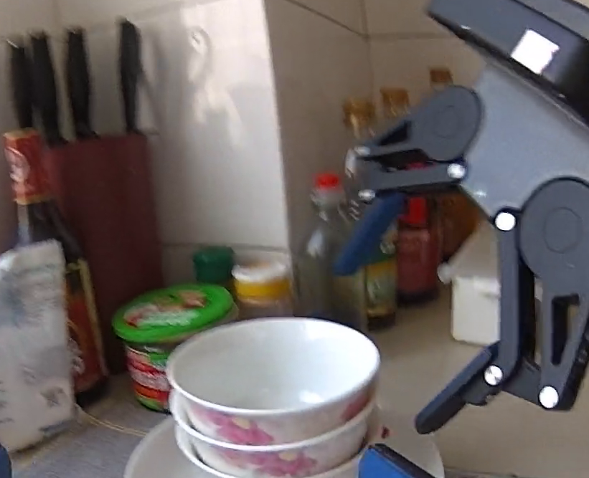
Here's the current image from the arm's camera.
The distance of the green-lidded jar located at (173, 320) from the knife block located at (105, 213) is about 0.127 m.
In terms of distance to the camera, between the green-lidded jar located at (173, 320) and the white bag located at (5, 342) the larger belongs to the green-lidded jar.
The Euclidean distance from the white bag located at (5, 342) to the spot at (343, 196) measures 0.301 m.
